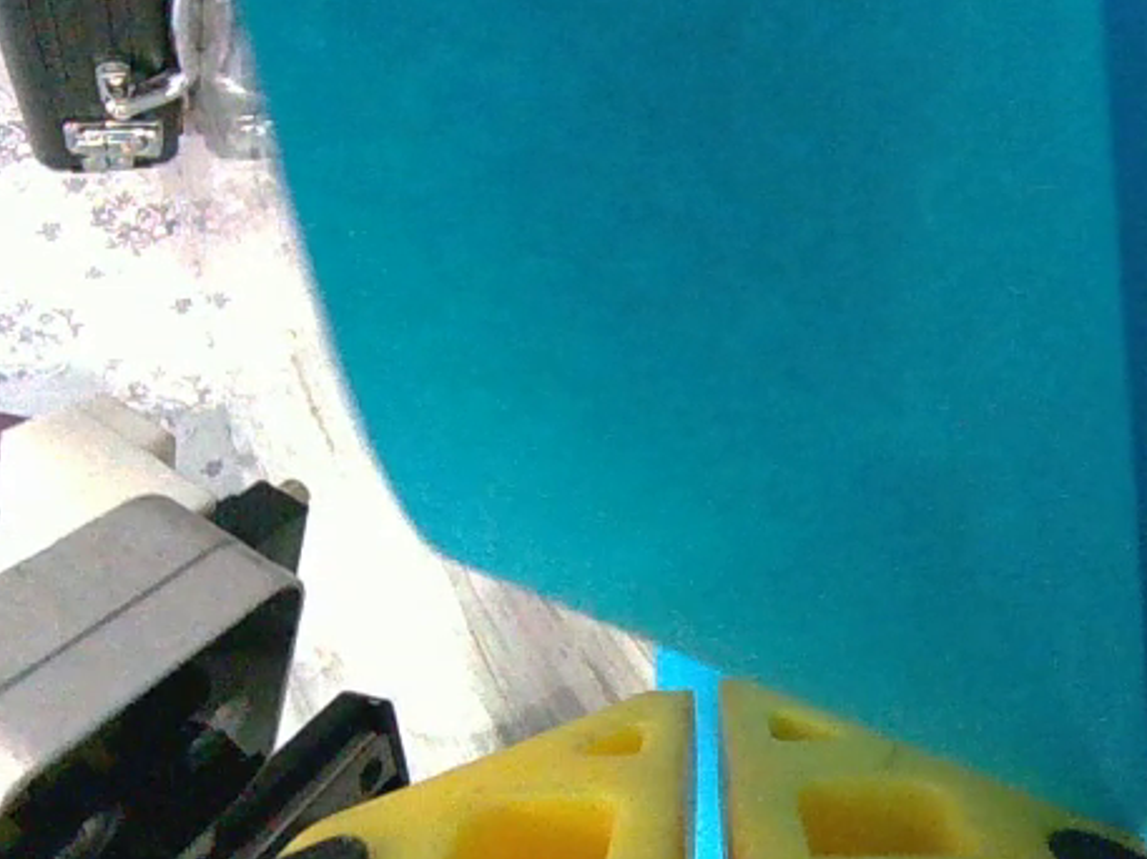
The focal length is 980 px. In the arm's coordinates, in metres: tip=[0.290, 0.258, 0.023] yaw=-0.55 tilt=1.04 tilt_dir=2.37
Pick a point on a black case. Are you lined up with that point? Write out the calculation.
Black case: at (58, 26)
Going straight down, the gripper lands at: (800, 697)
Offset right in the picture ≈ -0.392 m
Offset up in the picture ≈ 0.095 m
Picture right, in the arm's axes = (cos(yaw), sin(yaw)) = (cos(-0.55), sin(-0.55)) = (0.853, -0.523)
Picture up, in the arm's axes = (-sin(yaw), cos(yaw)) = (0.523, 0.853)
Move = offset right × picture right + offset up × picture up = -0.392 × (0.853, -0.523) + 0.095 × (0.523, 0.853) = (-0.285, 0.286) m
Target = tip + move = (0.290, 0.258) + (-0.285, 0.286) = (0.005, 0.544) m
Distance to move = √((-0.285)² + 0.286²) = 0.404 m
Lined up (within 0.02 m)? 0.404 ≥ 0.02, so no
